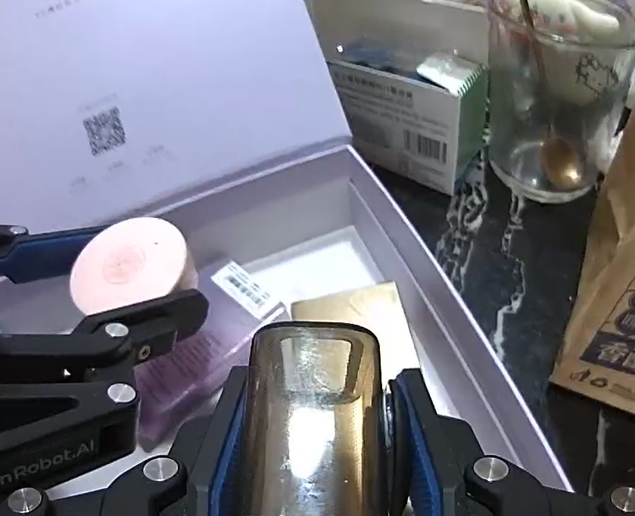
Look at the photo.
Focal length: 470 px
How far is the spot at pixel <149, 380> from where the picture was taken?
19.7 cm
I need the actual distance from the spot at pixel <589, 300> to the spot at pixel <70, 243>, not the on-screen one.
21.6 cm
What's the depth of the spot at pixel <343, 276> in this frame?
23.7 cm
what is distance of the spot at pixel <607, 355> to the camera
15.1 cm
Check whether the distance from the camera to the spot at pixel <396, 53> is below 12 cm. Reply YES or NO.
NO
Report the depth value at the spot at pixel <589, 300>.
17.2 cm
